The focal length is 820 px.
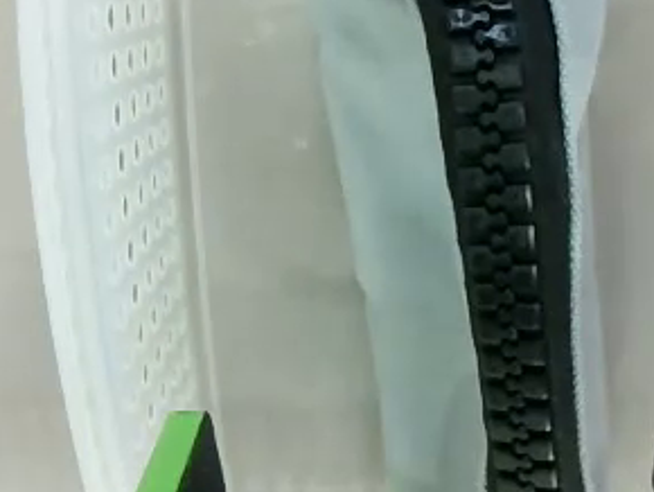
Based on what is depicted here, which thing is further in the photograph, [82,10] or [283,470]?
[283,470]

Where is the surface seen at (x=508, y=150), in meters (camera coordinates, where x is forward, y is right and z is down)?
(0.153, 0.034, -0.018)

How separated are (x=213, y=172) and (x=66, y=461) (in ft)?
0.413

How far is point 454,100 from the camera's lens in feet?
0.511

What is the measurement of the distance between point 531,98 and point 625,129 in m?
0.104

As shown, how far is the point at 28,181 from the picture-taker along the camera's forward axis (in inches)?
10.09

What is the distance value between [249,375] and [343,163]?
0.083m

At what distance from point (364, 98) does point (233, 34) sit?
5.0 cm

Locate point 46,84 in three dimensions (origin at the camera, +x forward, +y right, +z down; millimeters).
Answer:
(173, -63, -35)

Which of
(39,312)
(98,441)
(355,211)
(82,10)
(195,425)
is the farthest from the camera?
(39,312)

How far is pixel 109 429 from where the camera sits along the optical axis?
0.203 meters

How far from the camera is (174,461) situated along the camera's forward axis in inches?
5.06

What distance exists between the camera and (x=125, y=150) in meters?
0.208

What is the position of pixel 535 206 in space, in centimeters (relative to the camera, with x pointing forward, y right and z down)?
(15.4, 4.0, -0.7)

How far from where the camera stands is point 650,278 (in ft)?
0.838

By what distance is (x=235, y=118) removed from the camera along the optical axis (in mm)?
247

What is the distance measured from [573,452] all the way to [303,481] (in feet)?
0.460

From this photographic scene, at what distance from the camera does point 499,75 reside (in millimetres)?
152

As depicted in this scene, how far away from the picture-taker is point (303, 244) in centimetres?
25.8

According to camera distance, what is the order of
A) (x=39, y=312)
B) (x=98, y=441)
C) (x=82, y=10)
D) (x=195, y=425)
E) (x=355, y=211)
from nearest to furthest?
(x=195, y=425), (x=82, y=10), (x=98, y=441), (x=355, y=211), (x=39, y=312)

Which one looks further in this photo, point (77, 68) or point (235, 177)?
point (235, 177)

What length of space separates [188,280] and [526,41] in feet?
0.483

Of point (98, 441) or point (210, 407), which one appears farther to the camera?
point (210, 407)
